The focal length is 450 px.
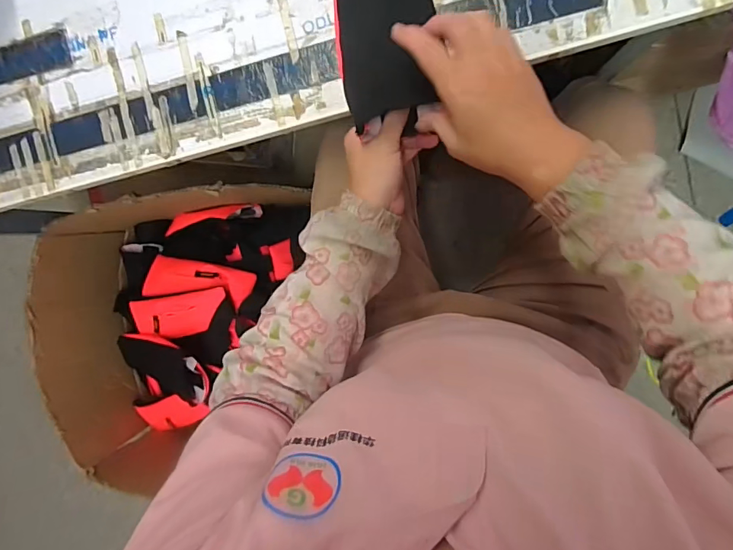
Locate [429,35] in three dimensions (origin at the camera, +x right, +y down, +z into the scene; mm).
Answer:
(49, -189, 353)

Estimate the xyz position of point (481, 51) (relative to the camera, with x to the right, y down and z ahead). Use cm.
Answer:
(8.9, -17.2, 34.5)

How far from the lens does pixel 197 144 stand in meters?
0.49

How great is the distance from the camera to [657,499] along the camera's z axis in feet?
0.69

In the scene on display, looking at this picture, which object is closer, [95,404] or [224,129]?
[224,129]

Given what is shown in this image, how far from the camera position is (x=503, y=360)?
1.150 ft

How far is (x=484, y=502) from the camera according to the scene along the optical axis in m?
0.24

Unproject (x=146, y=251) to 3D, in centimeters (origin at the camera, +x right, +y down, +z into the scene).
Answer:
(-50.3, -5.4, 102.6)

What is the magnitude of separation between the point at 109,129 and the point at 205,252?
495mm

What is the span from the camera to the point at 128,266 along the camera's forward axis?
103.0 cm

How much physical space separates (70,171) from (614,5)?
23.32 inches

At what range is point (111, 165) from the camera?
0.51 metres

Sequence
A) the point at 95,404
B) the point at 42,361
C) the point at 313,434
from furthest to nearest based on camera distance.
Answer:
the point at 95,404 → the point at 42,361 → the point at 313,434

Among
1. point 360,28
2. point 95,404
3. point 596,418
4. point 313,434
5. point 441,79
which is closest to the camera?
point 596,418

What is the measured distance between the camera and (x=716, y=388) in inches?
11.07

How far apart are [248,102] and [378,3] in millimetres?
163

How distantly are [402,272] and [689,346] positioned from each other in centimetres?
32.2

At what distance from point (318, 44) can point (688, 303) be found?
1.302ft

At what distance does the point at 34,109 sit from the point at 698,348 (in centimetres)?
67.5

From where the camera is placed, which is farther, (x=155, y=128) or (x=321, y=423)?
(x=155, y=128)

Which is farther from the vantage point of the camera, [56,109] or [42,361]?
[42,361]

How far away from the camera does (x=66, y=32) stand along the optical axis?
495mm

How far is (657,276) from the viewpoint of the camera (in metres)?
0.30
